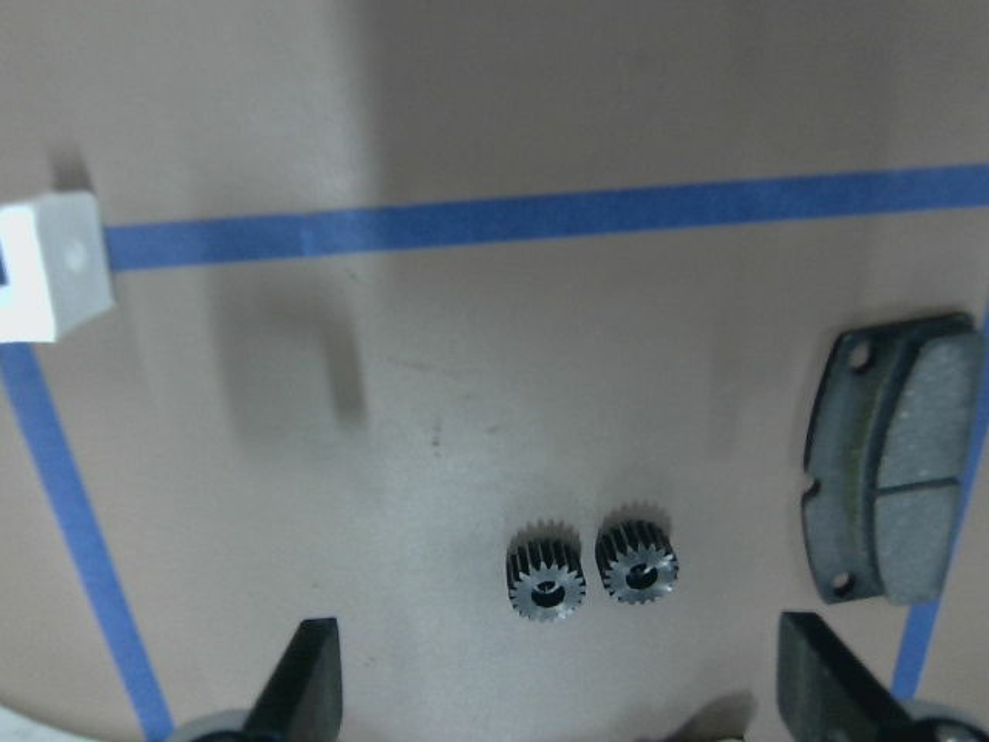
Tell me the sideways distance I'd have to cover to line up with the small toothed gear at (637, 560). I need it in meters. Tell me briefly. -> 0.025 m right.
How far in front of the tool tip does the small toothed gear at (637, 560) sit along the approach axis, ignoring sideways offset? I need it in meters. Tell me briefly. -> 0.036 m from the fingertips.
